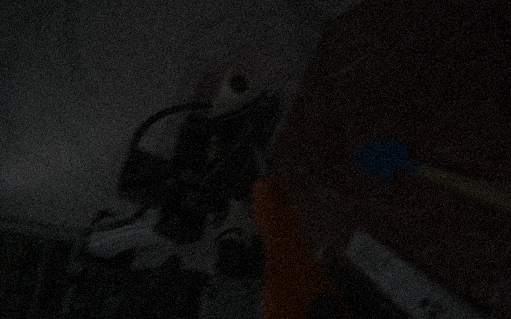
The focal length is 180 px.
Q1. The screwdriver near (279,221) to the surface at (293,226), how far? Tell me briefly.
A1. approx 0.6 centimeters

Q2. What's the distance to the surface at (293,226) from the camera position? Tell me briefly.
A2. 7.7 centimeters, roughly.

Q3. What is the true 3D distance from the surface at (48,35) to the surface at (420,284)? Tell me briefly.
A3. About 95.8 centimeters.

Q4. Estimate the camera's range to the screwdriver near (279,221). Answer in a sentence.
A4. That's 7.8 centimeters.

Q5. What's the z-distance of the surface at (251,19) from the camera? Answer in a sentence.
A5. It's roughly 63.5 centimeters from the lens.

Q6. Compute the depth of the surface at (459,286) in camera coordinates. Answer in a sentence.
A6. The camera is 20.0 centimeters from the surface at (459,286).

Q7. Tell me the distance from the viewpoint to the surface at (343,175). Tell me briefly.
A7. Close to 38.2 centimeters.

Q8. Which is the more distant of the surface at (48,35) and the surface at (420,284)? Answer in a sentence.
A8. The surface at (48,35) is further away.

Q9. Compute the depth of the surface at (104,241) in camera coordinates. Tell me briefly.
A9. Somewhere near 32.0 centimeters.

